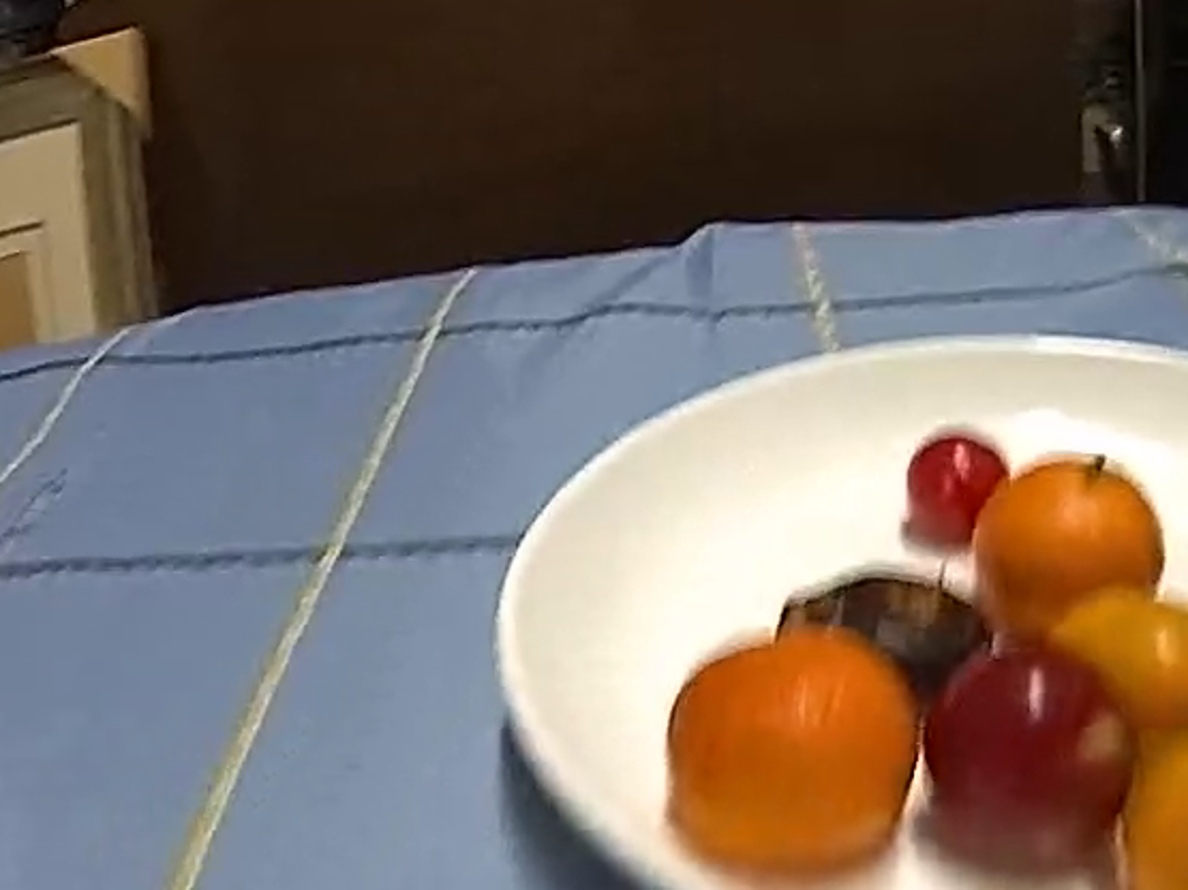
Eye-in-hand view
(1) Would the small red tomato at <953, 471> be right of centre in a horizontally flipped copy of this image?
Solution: No.
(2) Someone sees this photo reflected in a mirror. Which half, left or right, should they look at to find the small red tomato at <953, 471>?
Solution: Left.
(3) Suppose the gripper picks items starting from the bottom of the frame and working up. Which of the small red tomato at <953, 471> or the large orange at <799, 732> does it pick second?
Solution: The small red tomato.
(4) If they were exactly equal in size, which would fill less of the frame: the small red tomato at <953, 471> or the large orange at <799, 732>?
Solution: The small red tomato.
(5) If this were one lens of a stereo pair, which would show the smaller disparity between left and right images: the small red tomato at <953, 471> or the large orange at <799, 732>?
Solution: The small red tomato.
